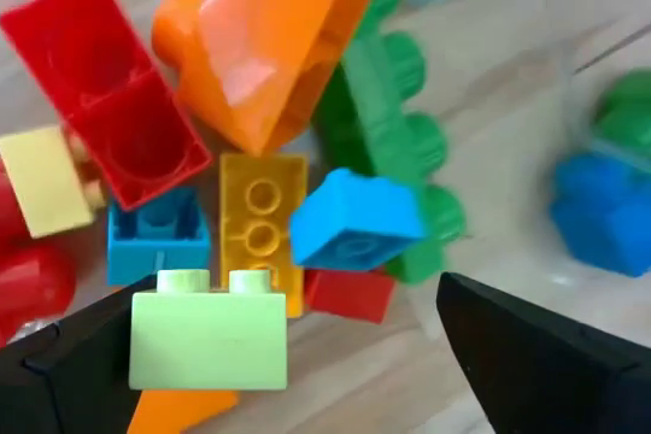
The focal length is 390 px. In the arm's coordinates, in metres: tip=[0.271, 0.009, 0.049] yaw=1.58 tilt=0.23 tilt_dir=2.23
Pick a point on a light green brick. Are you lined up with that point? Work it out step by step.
Light green brick: at (209, 341)
Where the gripper would land: (278, 250)
Gap right in the image ~ -0.028 m
Gap up in the image ~ 0.000 m
Image right, in the arm's axes = (cos(yaw), sin(yaw)) = (cos(1.58), sin(1.58)) = (-0.009, 1.000)
Image up, in the arm's axes = (-sin(yaw), cos(yaw)) = (-1.000, -0.009)
Move = gap right * image right + gap up * image up = -0.028 * (-0.009, 1.000) + 0.000 * (-1.000, -0.009) = (0.000, -0.028) m
New position = tip + move = (0.271, 0.009) + (0.000, -0.028) = (0.271, -0.019) m
Length of the move = sqrt(0.000**2 + (-0.028)**2) = 0.028 m
Lined up (within 0.02 m)? 0.028 >= 0.02, so no
